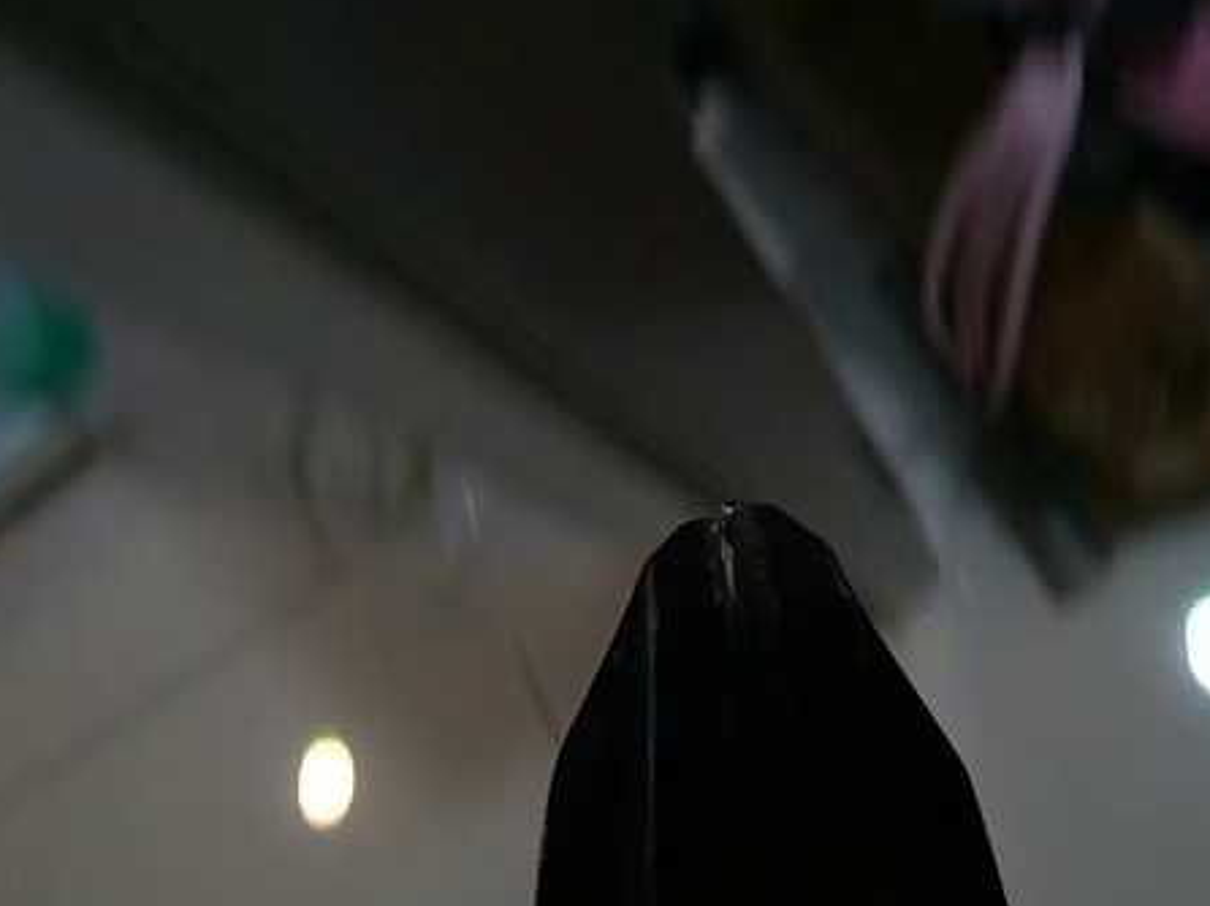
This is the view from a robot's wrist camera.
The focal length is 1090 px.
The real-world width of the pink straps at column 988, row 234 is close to 4.6 cm.
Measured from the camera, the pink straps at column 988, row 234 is 45.7 cm away.
